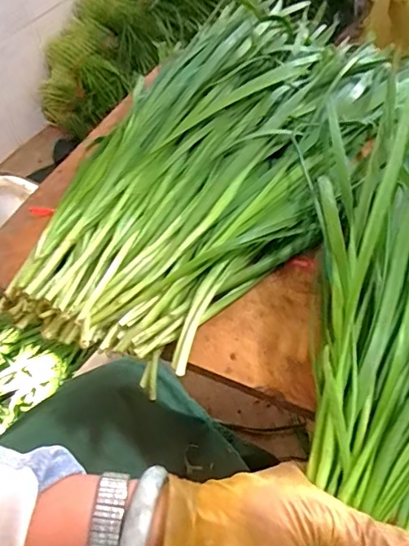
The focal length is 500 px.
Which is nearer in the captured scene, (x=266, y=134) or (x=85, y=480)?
(x=85, y=480)

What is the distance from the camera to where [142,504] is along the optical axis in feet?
0.816

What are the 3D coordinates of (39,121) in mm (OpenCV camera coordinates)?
(-502, -461, 1543)

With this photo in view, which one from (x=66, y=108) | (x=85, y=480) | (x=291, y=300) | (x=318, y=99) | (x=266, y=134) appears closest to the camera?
(x=85, y=480)

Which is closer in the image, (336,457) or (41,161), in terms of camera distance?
(336,457)

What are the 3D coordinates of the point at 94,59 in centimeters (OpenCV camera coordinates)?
(-30.8, -59.5, 142.6)

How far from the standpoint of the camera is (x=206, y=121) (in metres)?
0.470

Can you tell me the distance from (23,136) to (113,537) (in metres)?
1.517

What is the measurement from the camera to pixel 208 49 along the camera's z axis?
529mm

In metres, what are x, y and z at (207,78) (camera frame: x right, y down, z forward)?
(0.003, -0.186, 0.490)

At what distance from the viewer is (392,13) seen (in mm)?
1241

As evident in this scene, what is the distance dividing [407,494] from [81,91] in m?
1.425

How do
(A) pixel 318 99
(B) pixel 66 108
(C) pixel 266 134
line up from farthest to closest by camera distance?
(B) pixel 66 108
(A) pixel 318 99
(C) pixel 266 134

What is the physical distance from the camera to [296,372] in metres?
0.358

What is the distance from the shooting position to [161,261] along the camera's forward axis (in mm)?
387

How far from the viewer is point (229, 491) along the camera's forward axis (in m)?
0.258

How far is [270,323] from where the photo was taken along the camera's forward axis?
1.263 ft

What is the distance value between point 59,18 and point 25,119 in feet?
0.967

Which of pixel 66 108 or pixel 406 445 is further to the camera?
pixel 66 108

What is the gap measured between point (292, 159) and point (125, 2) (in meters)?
1.206

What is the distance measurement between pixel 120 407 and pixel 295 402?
196mm

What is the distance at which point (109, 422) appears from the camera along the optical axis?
464 mm

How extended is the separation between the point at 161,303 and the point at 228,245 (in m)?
0.067
